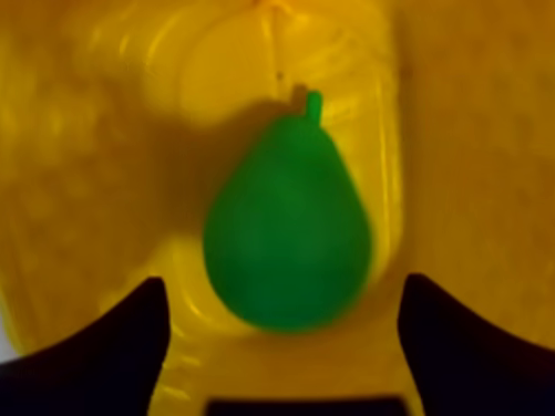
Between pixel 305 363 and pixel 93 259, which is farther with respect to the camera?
pixel 305 363

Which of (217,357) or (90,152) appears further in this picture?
(217,357)

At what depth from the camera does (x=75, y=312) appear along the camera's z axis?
142mm

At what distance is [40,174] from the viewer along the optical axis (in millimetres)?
124

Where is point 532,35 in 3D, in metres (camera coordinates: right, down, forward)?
(0.086, -0.058, 0.117)

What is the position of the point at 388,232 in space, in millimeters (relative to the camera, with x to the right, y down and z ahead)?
(59, 13, 222)

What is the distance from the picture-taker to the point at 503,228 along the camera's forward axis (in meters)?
0.160

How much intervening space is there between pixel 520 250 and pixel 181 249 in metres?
0.160

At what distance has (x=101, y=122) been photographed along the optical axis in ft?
0.524

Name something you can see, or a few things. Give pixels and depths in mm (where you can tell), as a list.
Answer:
- basket [506, 166]: 152 mm
- pear [287, 226]

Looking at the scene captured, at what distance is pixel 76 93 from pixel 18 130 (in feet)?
0.120

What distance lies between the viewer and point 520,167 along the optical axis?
144 millimetres

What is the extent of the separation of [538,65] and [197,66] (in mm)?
140

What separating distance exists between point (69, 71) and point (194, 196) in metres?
0.091

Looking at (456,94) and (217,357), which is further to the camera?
(217,357)

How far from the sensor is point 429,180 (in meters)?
0.200

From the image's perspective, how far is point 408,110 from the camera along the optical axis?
19.7 centimetres

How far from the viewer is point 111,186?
0.170 meters
